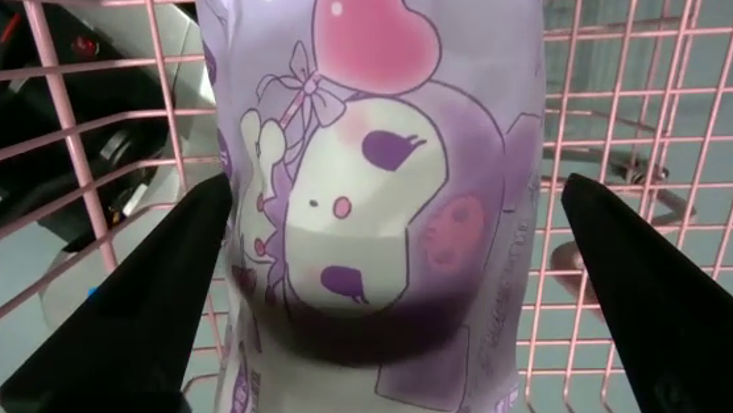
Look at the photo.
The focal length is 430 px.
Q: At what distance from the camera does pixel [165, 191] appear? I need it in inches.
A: 26.9
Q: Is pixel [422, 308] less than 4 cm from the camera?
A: no
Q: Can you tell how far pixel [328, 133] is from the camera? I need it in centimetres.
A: 7.4
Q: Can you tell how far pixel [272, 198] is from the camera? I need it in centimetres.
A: 8.4
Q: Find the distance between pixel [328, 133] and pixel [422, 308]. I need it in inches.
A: 1.5
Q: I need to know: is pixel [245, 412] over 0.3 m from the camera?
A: no
